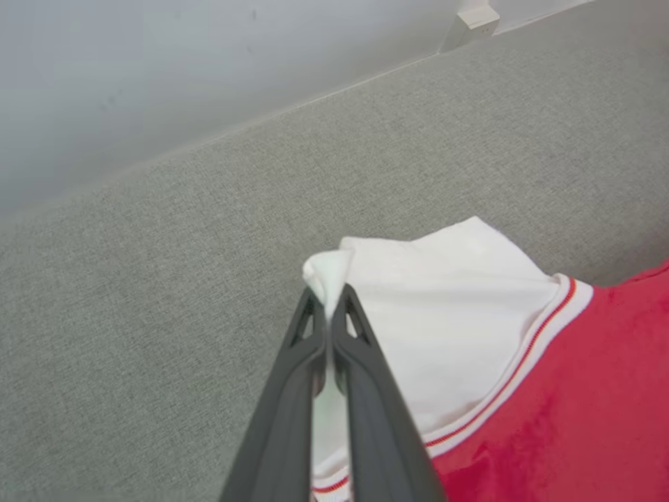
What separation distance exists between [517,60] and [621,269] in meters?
0.217

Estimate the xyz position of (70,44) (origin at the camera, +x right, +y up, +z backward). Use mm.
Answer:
(-289, 226, -344)

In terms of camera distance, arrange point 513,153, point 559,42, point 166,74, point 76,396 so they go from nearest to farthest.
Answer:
point 76,396
point 513,153
point 559,42
point 166,74

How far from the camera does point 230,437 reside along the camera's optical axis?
0.177 metres

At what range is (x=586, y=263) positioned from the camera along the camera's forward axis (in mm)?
239

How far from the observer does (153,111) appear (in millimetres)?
474

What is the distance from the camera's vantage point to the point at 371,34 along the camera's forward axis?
1.747 feet

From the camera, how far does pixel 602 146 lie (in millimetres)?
289

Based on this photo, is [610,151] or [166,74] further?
[166,74]

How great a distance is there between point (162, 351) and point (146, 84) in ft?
1.304

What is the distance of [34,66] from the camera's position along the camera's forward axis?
34.6 centimetres

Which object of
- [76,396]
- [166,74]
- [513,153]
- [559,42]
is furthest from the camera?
[166,74]

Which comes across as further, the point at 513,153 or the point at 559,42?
the point at 559,42

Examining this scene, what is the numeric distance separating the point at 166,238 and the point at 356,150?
0.148 metres

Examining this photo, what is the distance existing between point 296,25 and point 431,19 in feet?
0.836

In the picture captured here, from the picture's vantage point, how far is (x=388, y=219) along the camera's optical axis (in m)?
0.234

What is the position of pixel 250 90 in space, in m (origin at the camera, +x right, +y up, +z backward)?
(-0.132, 0.251, -0.522)

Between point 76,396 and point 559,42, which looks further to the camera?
point 559,42

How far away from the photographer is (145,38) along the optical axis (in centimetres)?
37.7

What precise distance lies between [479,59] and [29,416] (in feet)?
1.423

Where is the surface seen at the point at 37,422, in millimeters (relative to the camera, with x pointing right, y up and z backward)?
(-159, -92, -173)

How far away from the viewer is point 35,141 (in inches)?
16.79

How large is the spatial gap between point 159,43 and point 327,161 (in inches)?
12.14
